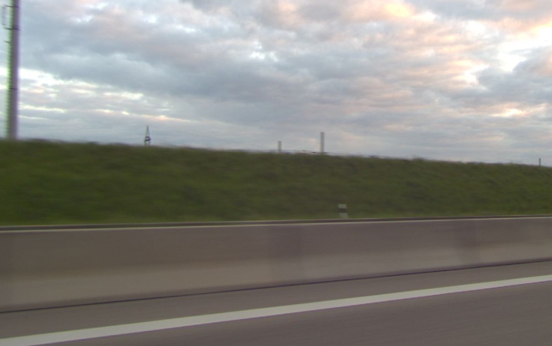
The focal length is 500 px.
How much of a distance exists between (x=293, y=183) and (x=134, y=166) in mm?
9616

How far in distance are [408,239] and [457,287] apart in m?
1.35

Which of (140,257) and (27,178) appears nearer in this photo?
(140,257)

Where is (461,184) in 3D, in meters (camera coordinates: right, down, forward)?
(15.14, 0.88, 39.23)

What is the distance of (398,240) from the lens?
26.1 ft

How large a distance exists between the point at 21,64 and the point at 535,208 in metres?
69.1

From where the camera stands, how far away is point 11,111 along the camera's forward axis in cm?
7411

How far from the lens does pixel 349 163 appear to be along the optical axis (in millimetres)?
37661

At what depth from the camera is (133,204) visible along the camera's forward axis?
2749cm

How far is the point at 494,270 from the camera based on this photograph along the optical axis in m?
8.25

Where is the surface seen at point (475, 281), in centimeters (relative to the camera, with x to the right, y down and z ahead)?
(307, 160, 737)

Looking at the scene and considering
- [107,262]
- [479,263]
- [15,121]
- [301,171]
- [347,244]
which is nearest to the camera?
[107,262]

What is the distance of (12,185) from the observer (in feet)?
87.1

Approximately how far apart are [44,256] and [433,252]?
5.71m

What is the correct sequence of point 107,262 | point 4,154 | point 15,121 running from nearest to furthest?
point 107,262 → point 4,154 → point 15,121

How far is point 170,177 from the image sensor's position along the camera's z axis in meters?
30.3

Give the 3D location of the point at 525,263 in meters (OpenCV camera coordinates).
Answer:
(4.69, 1.64, 8.88)

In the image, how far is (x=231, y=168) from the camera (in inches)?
1301

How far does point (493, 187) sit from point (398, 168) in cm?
880

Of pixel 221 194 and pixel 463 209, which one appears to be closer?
pixel 221 194

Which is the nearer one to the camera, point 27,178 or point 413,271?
point 413,271

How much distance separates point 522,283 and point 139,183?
80.3ft

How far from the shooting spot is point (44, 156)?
29.4 meters
